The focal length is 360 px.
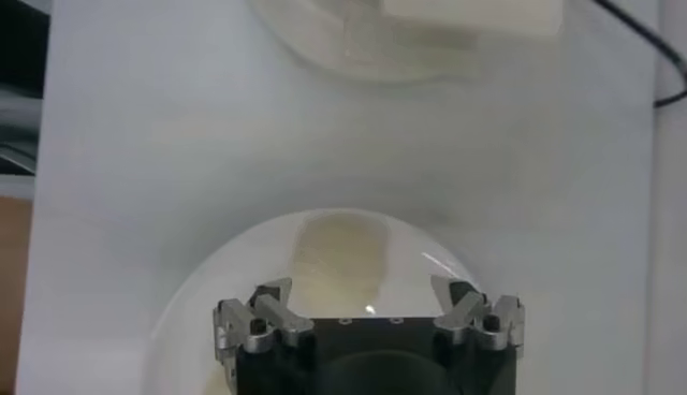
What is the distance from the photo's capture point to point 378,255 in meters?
0.33

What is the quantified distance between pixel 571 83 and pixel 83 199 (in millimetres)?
474

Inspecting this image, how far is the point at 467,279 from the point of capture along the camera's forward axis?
33.6 cm

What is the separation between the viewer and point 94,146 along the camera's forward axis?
30.5cm

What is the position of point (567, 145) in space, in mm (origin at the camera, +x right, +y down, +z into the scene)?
(223, -57, 358)

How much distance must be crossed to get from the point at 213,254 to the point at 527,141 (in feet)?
1.05

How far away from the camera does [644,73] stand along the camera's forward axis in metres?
0.37

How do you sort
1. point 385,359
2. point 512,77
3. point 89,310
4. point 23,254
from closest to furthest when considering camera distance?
1. point 385,359
2. point 89,310
3. point 512,77
4. point 23,254

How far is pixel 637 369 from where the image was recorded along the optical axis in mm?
363

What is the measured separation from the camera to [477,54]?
34.8 cm

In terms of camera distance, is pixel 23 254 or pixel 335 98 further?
pixel 23 254

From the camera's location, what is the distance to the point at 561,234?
0.35 meters

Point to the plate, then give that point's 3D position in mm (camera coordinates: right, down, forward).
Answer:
[205,310], at (-123, 94, 307)

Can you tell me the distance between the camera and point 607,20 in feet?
1.20

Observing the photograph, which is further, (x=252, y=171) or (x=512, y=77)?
(x=512, y=77)

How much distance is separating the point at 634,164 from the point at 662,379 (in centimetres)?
21.4

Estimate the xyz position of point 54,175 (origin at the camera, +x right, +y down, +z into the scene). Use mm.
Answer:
(-249, -22, 300)

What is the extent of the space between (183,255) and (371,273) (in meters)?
0.17
